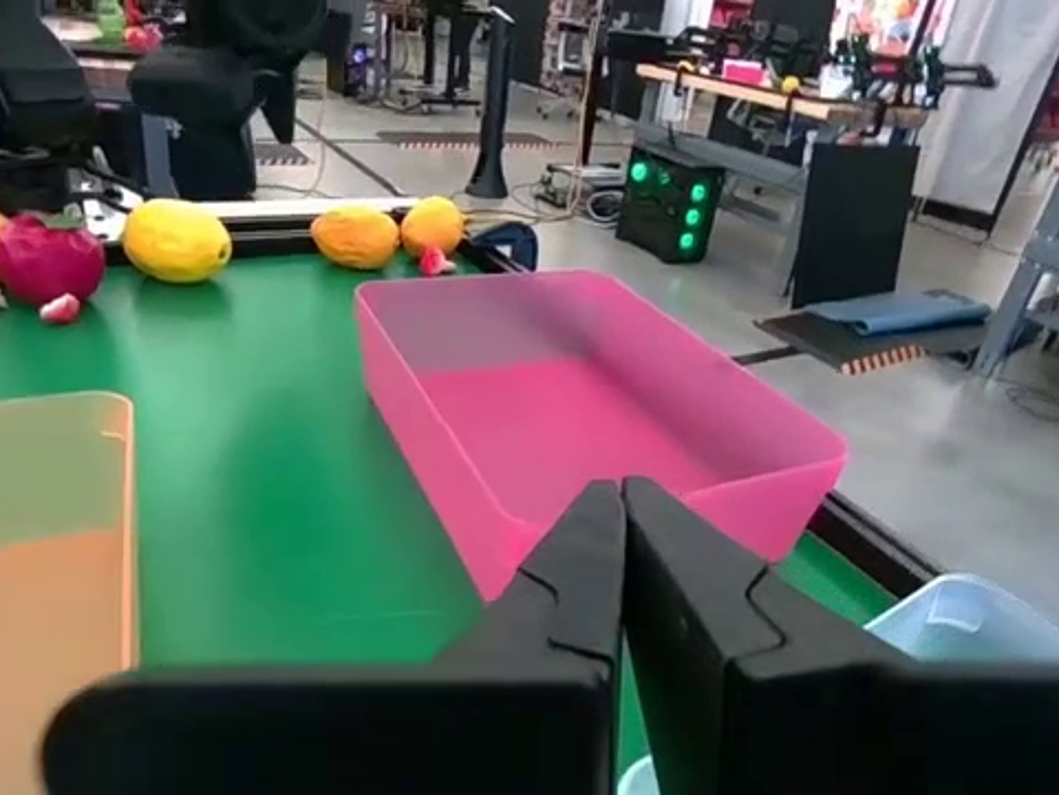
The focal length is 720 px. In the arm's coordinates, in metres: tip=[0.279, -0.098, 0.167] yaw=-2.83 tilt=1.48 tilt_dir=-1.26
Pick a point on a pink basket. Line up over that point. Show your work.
Pink basket: pixel (546, 387)
Where the gripper would land: below the image
Gap right in the image ≈ 0.011 m
Gap up in the image ≈ 0.360 m
Image right, in the arm's axes = (cos(yaw), sin(yaw)) = (cos(-2.83), sin(-2.83)) = (-0.952, -0.307)
Image up, in the arm's axes = (-sin(yaw), cos(yaw)) = (0.307, -0.952)
Move = gap right * image right + gap up * image up = 0.011 * (-0.952, -0.307) + 0.360 * (0.307, -0.952) = (0.100, -0.346) m
Target = tip + move = (0.279, -0.098) + (0.100, -0.346) = (0.379, -0.444) m
Distance to move = sqrt(0.100^2 + (-0.346)^2) = 0.360 m
Lined up before moving (within 0.02 m)? 0.360 >= 0.02, so no
